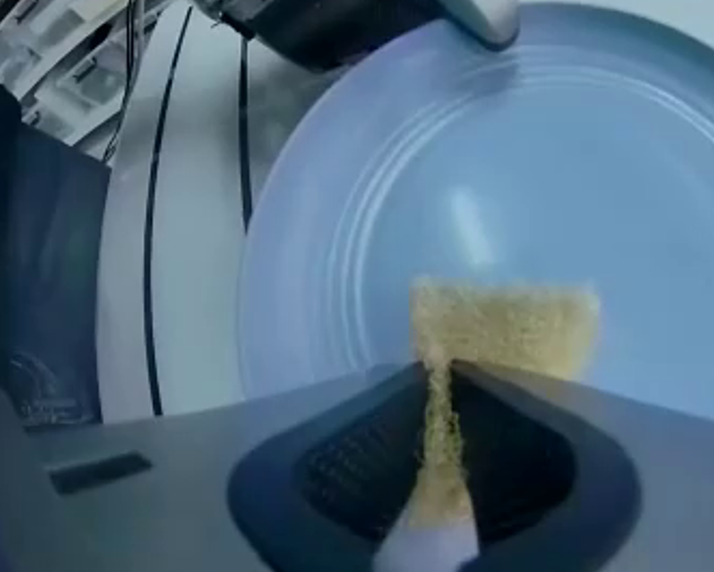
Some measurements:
How far away from the viewer does the plate near (680, 196) sit, in cm? Format: JSON

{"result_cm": 9.6}

What distance is there between point (575, 188) and the sponge near (504, 323), in cm? Format: JSON

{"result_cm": 7.0}

how far point (700, 59) from point (186, 155)
Report lengths in cm. Format: JSON

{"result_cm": 31.3}

Say whether point (461, 252) is located less than 5.6 cm from the camera that shot this. Format: JSON

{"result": false}

